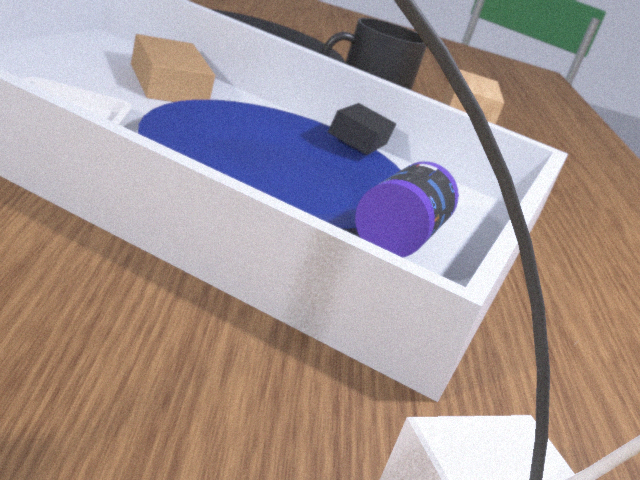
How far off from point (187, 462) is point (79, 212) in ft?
0.80

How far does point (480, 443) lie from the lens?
372 mm

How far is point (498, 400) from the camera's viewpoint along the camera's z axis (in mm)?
498

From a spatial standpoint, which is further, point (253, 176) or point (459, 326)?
point (253, 176)

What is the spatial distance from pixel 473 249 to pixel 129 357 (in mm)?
362

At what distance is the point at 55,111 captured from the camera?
530 mm

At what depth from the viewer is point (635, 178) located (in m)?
1.06

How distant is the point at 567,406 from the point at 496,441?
6.29 inches

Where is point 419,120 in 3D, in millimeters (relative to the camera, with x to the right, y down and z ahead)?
(109, -131, 826)

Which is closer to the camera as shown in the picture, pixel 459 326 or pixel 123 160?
pixel 459 326

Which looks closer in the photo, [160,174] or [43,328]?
[43,328]

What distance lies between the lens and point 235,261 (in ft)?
1.67

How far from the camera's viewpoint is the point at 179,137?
27.50 inches

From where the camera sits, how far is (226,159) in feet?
2.30

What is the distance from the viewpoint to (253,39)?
877 millimetres

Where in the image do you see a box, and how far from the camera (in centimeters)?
[361, 128], 75.2 centimeters

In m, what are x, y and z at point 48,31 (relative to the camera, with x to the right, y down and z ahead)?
(-0.315, -0.242, 0.876)

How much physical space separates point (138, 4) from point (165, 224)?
19.81 inches
